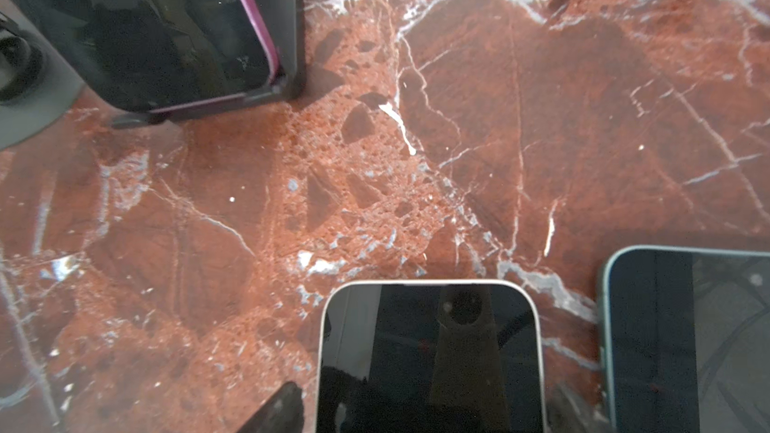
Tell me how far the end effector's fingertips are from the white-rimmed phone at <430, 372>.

0.9 cm

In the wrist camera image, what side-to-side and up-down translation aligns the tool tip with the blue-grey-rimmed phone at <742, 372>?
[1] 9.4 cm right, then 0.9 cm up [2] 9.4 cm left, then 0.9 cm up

[1] 9.4 cm right, then 0.9 cm up

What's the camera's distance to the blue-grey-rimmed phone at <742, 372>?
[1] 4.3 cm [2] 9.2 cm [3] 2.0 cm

[2] 9.2 cm

